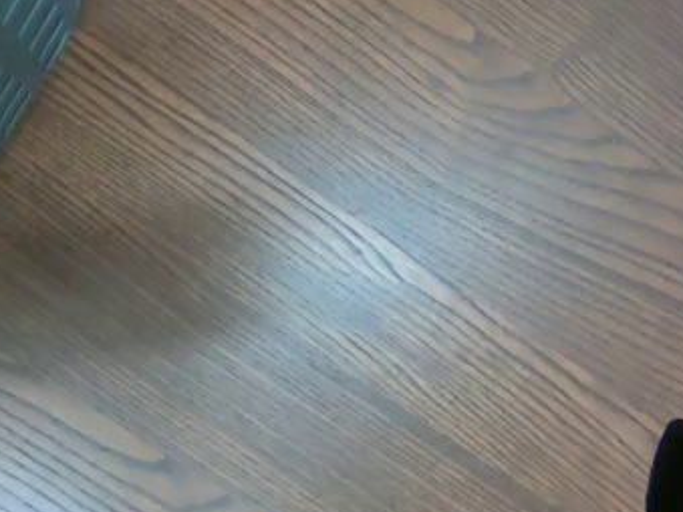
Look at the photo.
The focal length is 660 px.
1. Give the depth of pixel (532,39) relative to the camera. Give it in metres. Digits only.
0.368
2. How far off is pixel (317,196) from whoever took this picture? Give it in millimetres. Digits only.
349
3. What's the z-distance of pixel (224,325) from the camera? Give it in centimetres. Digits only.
34.5
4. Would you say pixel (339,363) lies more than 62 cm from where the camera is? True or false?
False
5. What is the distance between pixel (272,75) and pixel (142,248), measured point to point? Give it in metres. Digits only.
0.114
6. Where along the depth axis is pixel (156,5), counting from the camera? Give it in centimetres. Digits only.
32.6
